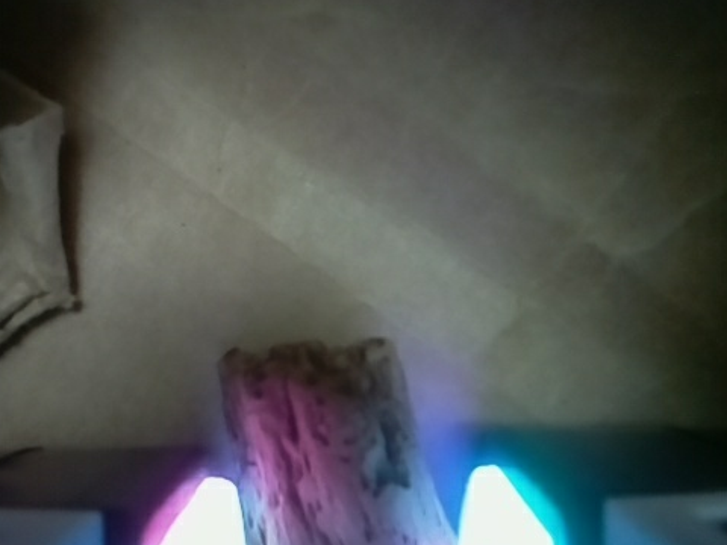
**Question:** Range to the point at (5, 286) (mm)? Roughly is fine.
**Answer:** 60

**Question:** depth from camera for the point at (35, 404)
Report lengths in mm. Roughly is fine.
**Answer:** 59

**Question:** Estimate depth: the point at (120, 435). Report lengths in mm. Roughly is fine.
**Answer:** 61

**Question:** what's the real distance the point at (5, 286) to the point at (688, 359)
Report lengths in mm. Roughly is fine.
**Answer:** 88

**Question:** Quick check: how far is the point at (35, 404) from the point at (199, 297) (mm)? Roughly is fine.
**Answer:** 25

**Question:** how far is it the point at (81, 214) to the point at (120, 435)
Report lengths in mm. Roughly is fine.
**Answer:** 29

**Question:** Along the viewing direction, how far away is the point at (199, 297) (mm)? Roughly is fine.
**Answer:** 62

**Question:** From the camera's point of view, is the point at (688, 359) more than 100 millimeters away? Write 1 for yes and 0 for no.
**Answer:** 0

